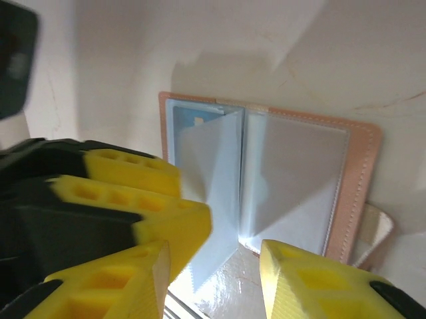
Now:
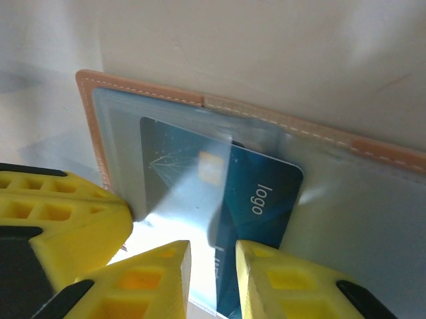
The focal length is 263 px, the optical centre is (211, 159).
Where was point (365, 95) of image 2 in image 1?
[270, 89]
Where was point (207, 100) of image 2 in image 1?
[217, 100]
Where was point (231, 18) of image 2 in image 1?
[225, 65]
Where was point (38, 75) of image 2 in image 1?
[136, 98]
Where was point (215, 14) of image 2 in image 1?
[220, 64]
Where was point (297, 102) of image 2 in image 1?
[249, 95]
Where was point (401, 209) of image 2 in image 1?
[288, 135]
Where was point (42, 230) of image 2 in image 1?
moved
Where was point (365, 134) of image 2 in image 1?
[273, 105]
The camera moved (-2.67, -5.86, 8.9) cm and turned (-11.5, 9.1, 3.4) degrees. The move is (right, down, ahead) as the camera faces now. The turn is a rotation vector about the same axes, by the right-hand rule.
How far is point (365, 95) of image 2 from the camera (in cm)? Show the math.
Same point in image 1: (270, 89)
Lens distortion: small
With the camera's turn undone = (270, 89) rotated by (11.5, -9.1, -3.4) degrees = (224, 28)
Shift in x = 224 - 365 = -141 px
Pixels from centre = 224 - 211 = 13 px
Depth = (focal length * move right - pixels from centre * move ahead) / shift = (263 * (-2.67) - 13 * 8.9) / (-141) = (-702.21 - 115.7) / (-141) = -817.91 / (-141) = 5.8 cm
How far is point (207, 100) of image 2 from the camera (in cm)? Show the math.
Same point in image 1: (217, 100)
Lens distortion: small
With the camera's turn undone = (217, 100) rotated by (11.5, -9.1, -3.4) degrees = (168, 41)
Shift in y = 41 - 100 = -59 px
Pixels from centre = 41 - 159 = -118 px
Depth = (focal length * move down - pixels from centre * move ahead) / shift = (263 * (-5.86) - (-118) * 8.9) / (-59) = (-1541.18 - (-1050.2)) / (-59) = -490.98 / (-59) = 8.3 cm
